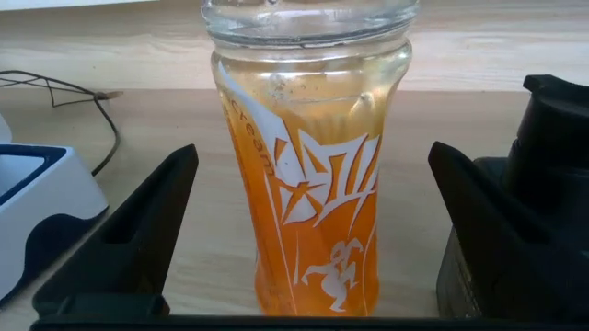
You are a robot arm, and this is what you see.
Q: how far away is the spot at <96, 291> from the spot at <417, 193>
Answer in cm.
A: 26.4 cm
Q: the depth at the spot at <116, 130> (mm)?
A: 437 mm
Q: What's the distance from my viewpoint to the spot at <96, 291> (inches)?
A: 2.5 in
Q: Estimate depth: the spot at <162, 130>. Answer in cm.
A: 43.0 cm
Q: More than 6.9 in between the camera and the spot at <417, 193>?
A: Yes
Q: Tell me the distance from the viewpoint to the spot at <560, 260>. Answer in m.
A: 0.069 m
